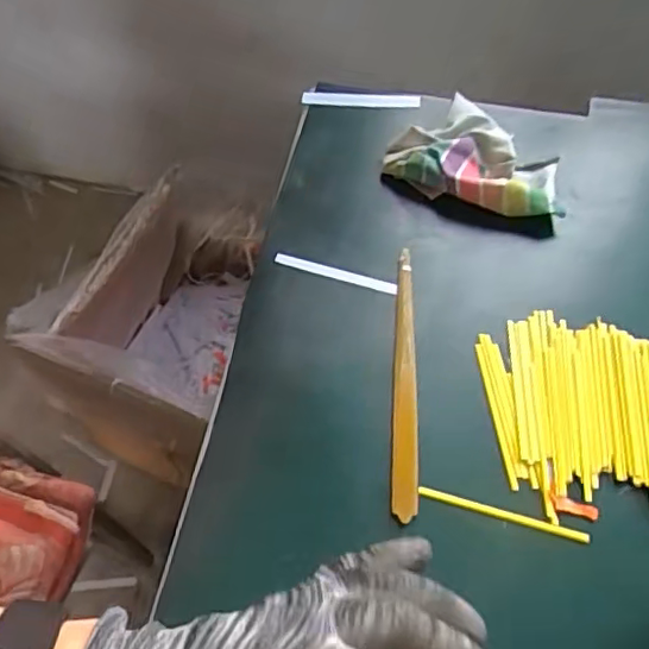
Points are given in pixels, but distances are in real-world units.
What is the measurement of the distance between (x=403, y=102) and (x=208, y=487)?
399mm

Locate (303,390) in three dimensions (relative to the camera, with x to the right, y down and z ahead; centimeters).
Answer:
(-1.5, 4.7, 49.2)

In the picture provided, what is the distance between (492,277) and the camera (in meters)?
0.55

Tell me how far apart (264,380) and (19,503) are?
346 millimetres

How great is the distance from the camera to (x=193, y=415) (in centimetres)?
81.5

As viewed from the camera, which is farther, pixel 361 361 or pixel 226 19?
pixel 226 19

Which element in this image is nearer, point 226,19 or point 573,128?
point 573,128

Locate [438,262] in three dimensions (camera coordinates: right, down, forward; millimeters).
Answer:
(91, -50, 552)

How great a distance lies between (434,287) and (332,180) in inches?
5.46

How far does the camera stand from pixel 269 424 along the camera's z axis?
19.19 inches

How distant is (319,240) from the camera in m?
0.57

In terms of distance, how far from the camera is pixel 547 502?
0.45 m

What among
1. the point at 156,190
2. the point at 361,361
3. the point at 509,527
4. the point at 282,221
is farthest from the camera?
the point at 156,190

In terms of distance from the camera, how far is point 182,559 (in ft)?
1.48

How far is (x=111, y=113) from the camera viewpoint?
4.896 ft

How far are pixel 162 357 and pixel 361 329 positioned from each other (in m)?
0.68

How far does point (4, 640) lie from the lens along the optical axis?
252mm

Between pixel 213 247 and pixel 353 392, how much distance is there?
720mm

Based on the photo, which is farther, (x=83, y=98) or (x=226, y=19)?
(x=83, y=98)

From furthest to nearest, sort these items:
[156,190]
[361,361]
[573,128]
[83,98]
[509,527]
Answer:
[83,98]
[156,190]
[573,128]
[361,361]
[509,527]

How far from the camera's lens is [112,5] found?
130.2 centimetres

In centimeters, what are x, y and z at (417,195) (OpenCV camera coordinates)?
(8.0, -11.1, 59.6)

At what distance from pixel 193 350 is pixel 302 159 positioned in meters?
0.56
